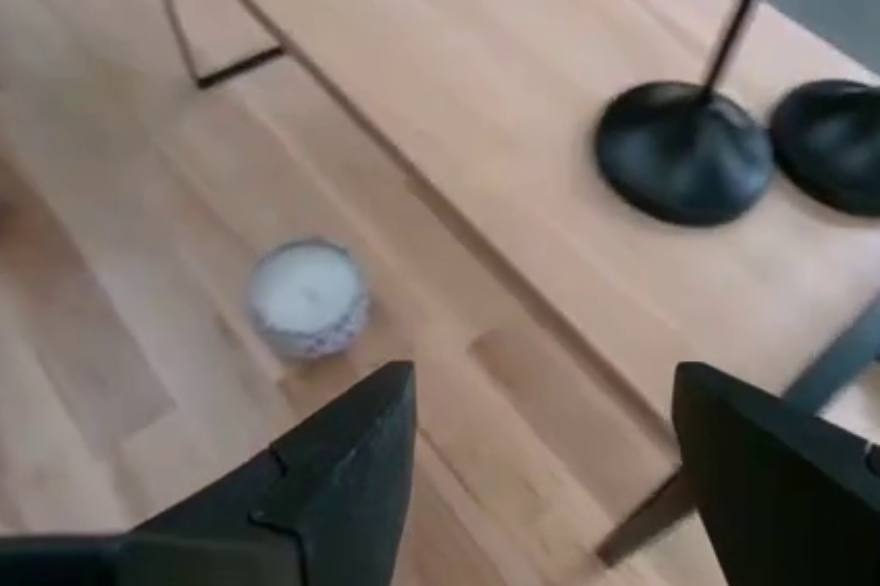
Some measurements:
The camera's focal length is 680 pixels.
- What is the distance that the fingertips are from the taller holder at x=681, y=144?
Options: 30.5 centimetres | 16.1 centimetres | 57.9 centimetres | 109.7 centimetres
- 16.1 centimetres
